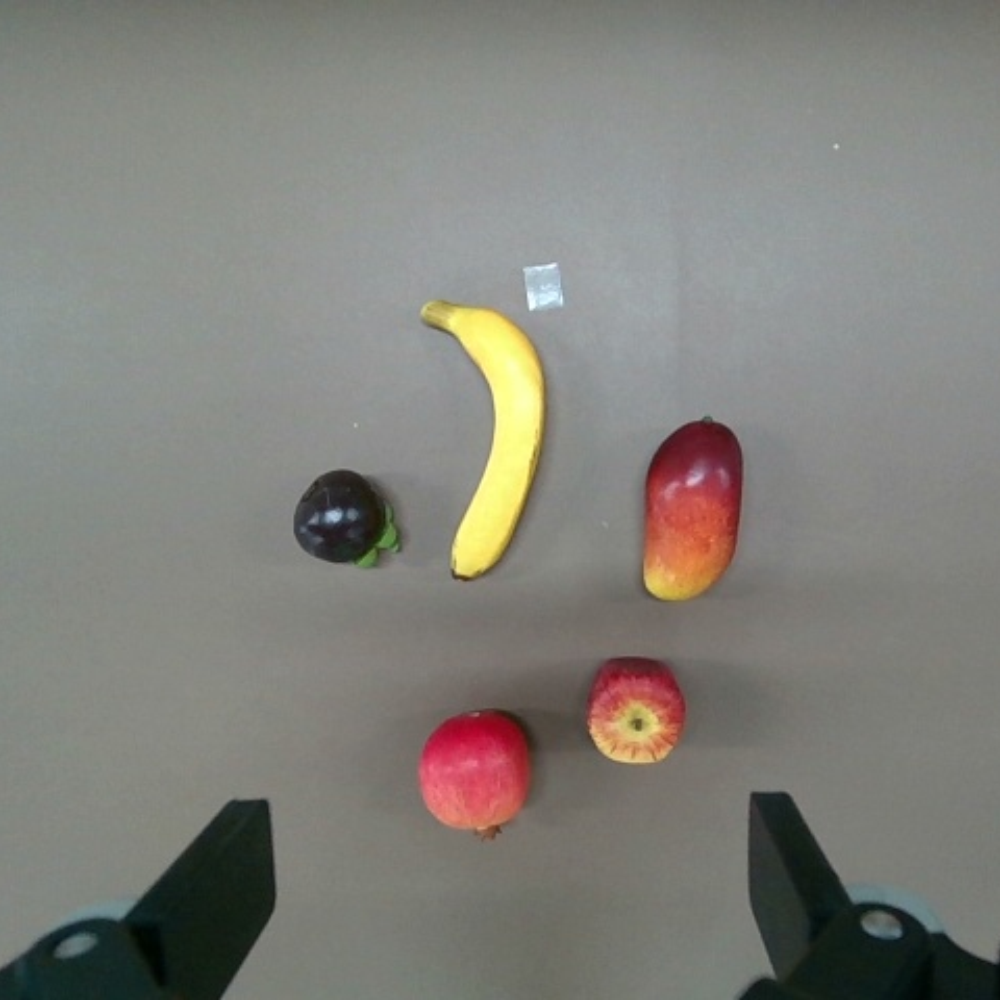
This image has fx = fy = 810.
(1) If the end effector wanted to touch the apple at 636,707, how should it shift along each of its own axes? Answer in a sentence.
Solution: In the end effector's own frame, reaching the apple at 636,707 takes a move of 2.2 inches to the right, 3.8 inches down and 13.8 inches forward.
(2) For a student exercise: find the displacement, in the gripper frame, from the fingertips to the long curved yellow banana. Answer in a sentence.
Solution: The move is 1.7 inches to the left, 5.7 inches up and 15.1 inches forward.
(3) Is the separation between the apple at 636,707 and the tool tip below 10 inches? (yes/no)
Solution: No
